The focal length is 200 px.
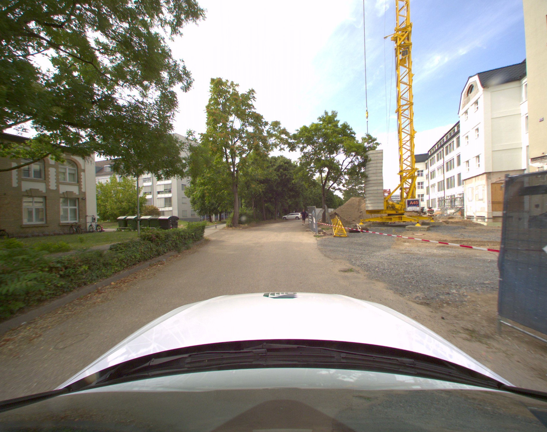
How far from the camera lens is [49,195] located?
57.2 ft

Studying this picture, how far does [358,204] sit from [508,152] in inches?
743

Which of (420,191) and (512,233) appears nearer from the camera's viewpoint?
(512,233)

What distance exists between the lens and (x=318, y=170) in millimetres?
20547

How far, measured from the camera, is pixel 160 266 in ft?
19.3

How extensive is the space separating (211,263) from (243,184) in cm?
1656

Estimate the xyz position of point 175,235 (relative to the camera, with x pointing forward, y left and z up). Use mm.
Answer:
(7955, 3973, -806)

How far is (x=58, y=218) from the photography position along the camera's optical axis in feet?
58.7

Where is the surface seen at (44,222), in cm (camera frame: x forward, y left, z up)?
(1727, 1969, -67)

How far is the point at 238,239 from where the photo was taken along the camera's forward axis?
1230cm

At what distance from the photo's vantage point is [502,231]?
2605mm

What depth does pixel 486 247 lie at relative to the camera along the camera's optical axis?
2.78 metres

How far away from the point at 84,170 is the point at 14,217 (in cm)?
613

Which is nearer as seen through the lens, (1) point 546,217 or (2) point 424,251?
(1) point 546,217

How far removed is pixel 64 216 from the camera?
18.8 meters

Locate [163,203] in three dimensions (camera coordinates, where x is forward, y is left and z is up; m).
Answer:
(47.68, 26.61, 2.53)

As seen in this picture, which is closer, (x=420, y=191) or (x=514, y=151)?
(x=514, y=151)

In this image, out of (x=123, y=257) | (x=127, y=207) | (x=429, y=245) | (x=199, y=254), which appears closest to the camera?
(x=123, y=257)

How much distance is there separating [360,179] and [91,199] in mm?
74016

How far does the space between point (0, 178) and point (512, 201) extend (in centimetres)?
2655

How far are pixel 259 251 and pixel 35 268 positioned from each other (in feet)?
20.0

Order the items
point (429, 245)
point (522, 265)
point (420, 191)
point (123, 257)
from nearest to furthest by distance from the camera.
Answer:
1. point (522, 265)
2. point (123, 257)
3. point (429, 245)
4. point (420, 191)

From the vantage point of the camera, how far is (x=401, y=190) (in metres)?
17.9
